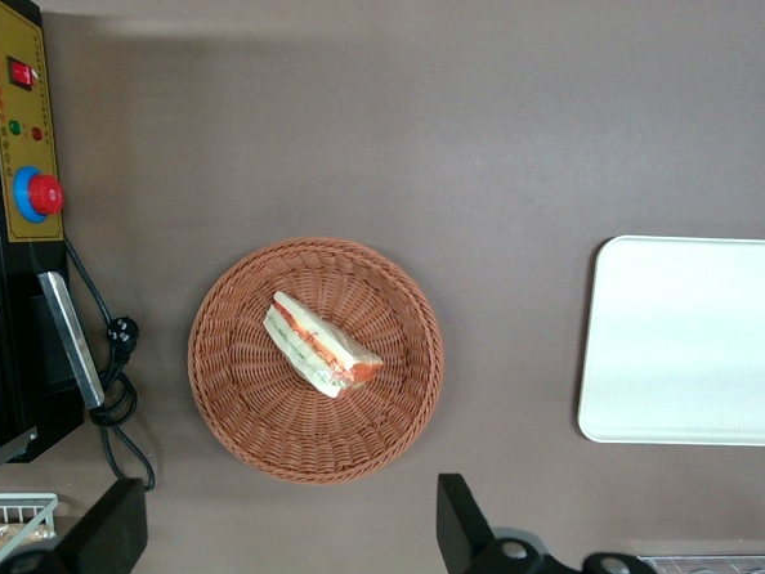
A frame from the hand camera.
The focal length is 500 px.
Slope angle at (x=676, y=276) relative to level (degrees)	0°
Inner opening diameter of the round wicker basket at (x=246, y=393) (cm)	27 centimetres
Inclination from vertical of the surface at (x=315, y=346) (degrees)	50°
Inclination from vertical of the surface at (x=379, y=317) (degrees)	87°
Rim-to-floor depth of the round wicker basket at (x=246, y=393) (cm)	4 centimetres
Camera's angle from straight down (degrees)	8°
